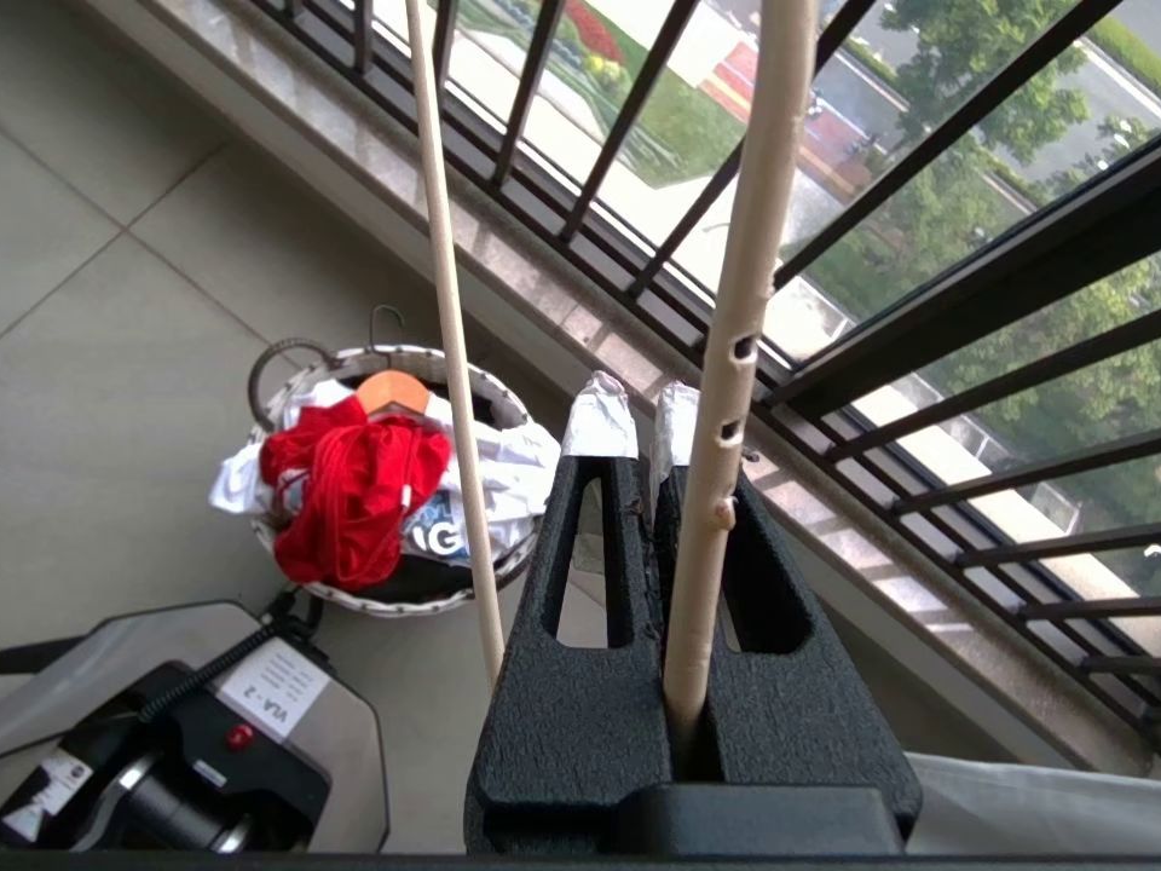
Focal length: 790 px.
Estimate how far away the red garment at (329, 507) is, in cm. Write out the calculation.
True span ≈ 20.8 cm
Opposite edges: (293, 580), (373, 420)
Span in pixels = sqrt((373 - 293)^2 + (580 - 420)^2) = 179 px
Distance = focal length * true span / span in pixels = 790 * 20.8 / 179 = 91.8 cm
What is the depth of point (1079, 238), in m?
0.673
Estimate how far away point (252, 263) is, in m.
1.338
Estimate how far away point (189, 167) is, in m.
1.349
